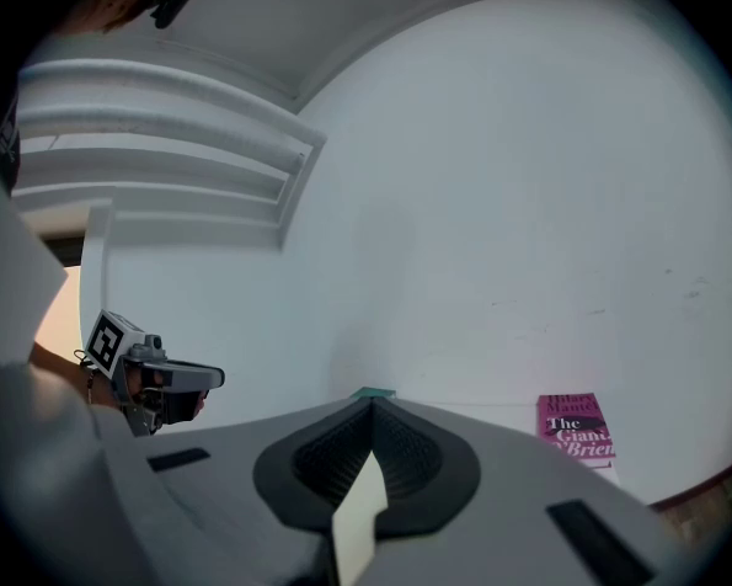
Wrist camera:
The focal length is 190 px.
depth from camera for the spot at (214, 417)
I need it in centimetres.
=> 63.6
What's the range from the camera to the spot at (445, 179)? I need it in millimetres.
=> 505
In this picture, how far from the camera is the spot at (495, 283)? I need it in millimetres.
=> 450
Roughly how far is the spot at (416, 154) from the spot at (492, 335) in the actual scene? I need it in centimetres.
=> 63.5
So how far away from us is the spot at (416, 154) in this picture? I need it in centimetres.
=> 55.1
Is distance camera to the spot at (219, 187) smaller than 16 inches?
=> no
